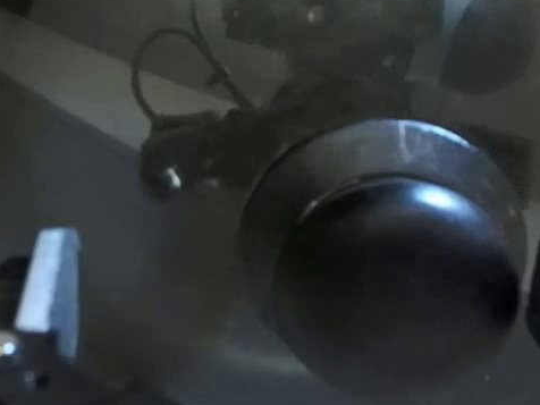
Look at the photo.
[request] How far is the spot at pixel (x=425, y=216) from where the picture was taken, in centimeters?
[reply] The depth is 16.7 cm.
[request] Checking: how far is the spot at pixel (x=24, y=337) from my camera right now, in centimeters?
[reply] Roughly 11.6 cm from the viewpoint.
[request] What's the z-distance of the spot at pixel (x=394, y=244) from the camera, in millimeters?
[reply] I'd estimate 167 mm.
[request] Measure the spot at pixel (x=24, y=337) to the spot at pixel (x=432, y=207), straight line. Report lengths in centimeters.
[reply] Estimated: 8.5 cm.
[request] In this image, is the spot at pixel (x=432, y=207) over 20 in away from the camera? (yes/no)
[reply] No
